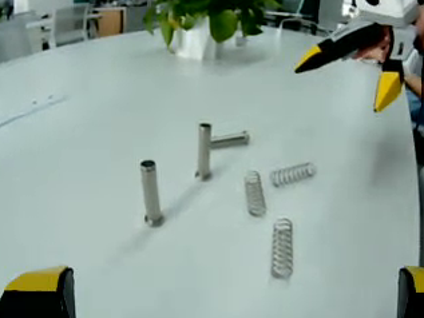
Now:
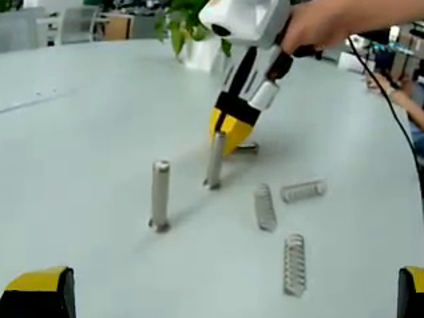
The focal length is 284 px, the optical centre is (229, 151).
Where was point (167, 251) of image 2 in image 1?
[161, 245]
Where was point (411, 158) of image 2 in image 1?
[409, 131]
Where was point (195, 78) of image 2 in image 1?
[188, 67]
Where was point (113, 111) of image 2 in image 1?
[107, 111]
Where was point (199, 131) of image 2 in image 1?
[193, 122]
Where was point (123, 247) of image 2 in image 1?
[121, 244]
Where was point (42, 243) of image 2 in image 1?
[48, 248]
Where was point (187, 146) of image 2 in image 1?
[181, 138]
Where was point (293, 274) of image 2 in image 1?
[281, 257]
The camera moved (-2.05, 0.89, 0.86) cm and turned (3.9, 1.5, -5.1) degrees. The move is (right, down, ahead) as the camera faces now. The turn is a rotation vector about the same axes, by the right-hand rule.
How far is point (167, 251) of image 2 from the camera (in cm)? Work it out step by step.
Match in image 1: (161, 245)
Lens distortion: too large to triangulate
Depth by eye ≈ 19.7 cm
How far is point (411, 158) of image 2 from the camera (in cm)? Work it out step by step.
Match in image 1: (409, 131)
Lens distortion: too large to triangulate
Depth by eye ≈ 47.0 cm
